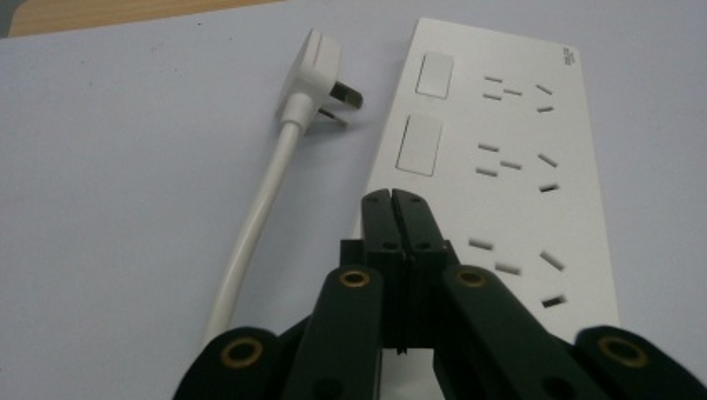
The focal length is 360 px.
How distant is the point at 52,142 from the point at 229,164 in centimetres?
8.4

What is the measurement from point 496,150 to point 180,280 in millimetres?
132

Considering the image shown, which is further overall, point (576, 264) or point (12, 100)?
point (12, 100)

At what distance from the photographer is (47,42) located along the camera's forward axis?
206 mm

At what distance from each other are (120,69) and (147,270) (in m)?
0.127

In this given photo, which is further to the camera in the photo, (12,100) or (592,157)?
(12,100)

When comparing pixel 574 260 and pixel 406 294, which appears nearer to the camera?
pixel 406 294

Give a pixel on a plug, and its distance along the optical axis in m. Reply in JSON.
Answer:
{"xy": [319, 70], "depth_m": 0.152}

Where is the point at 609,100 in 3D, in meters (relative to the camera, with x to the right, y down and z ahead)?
(0.144, -0.056, 0.203)

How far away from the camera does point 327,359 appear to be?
51 millimetres

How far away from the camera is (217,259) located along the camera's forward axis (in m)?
0.140

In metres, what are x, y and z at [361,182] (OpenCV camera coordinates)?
(0.003, -0.008, 0.164)

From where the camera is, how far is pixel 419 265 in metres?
0.076

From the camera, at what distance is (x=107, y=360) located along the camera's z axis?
0.118m

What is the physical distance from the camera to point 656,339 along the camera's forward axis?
13.0cm

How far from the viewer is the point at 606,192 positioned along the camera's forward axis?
0.167 meters

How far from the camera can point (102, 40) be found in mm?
210

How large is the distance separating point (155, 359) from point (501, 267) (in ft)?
0.385
